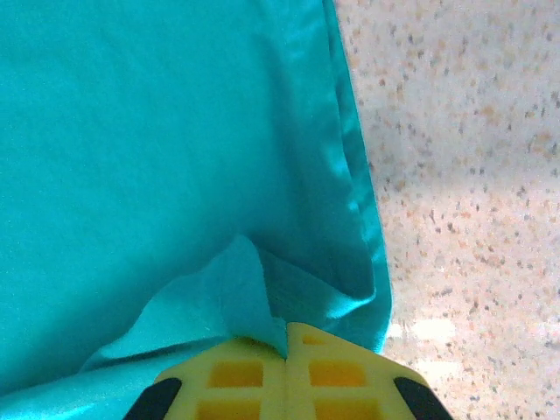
**Question:** Work out how far pixel (409,115) is from the camera's viewpoint. Report lengths in m. Leave out the unit.
**Answer:** 0.132

**Question:** camera to pixel (24,183) distance pls
Report lengths in m. Leave out the unit.
**Answer:** 0.166

**Question:** Is pixel (114,150) out past 0.4 metres from the camera? (Y/N)
**Answer:** N.

**Question:** Tell me the distance between the camera and pixel (475,332). Report lengths in m. Leave out the unit.
**Answer:** 0.141

